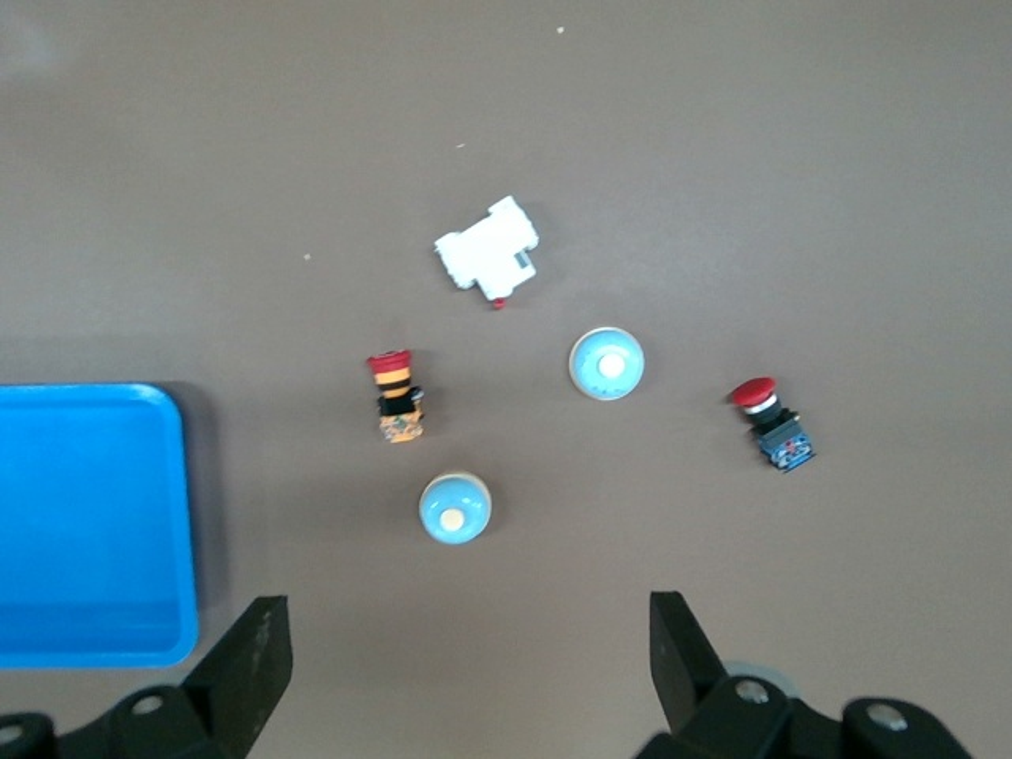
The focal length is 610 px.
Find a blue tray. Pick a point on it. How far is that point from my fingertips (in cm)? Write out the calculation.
Where the fingertips would meet: pixel (469, 604), depth ≈ 16.4 cm
Blue tray: pixel (97, 557), depth ≈ 58.1 cm
Forward = object depth − fingertip depth = 58.1 − 16.4 = 41.7 cm
Right of the fingertips ≈ -38.4 cm
Down from the fingertips ≈ 10.8 cm
Straight-line distance = √(forward² + right² + down²) = √(41.7² + (-38.4)² + 10.8²) = 57.7 cm
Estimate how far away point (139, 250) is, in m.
0.549
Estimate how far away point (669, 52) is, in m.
0.515
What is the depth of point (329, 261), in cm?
54.5
